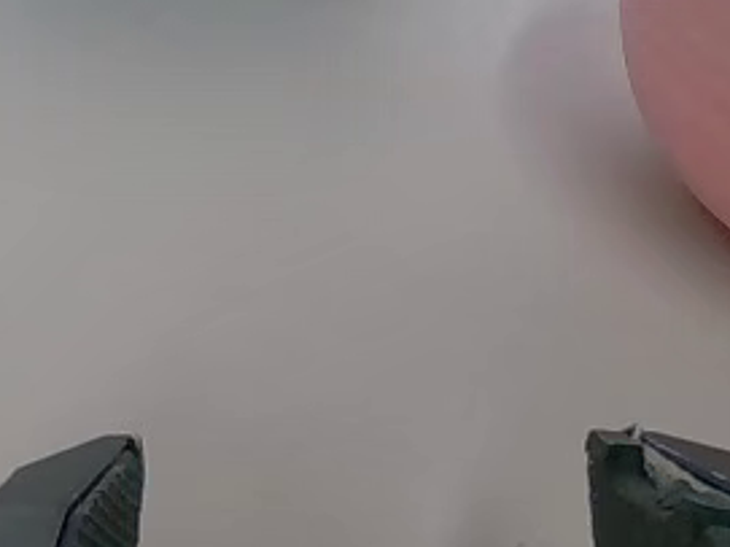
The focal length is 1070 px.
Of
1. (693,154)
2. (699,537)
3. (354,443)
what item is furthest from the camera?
(693,154)

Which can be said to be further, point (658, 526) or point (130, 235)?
point (130, 235)

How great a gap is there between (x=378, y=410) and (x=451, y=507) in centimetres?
2.0

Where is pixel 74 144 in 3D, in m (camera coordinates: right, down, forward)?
(-0.054, -0.024, 0.194)

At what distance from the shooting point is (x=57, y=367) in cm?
15.0

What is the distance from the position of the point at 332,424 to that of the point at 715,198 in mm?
86

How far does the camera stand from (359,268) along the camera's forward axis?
185 millimetres

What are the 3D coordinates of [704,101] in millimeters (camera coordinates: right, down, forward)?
(55, -28, 181)

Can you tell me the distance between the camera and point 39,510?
0.251 ft

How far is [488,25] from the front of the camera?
26.6 centimetres

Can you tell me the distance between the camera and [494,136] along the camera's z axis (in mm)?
229

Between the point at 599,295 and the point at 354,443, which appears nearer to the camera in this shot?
the point at 354,443

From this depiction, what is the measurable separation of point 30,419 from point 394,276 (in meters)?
0.07

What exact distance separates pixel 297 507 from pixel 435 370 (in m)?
0.04

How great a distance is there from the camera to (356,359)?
166 millimetres

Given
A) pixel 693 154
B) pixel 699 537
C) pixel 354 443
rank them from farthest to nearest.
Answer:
pixel 693 154 → pixel 354 443 → pixel 699 537

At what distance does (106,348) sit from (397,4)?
14.1 centimetres

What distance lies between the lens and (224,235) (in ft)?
0.60

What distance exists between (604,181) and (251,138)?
2.88 inches

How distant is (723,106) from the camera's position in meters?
0.18

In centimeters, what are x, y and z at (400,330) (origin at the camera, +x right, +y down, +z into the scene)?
(0.5, 0.9, 17.5)

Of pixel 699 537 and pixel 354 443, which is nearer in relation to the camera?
pixel 699 537

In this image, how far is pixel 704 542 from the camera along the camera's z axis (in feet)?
0.25
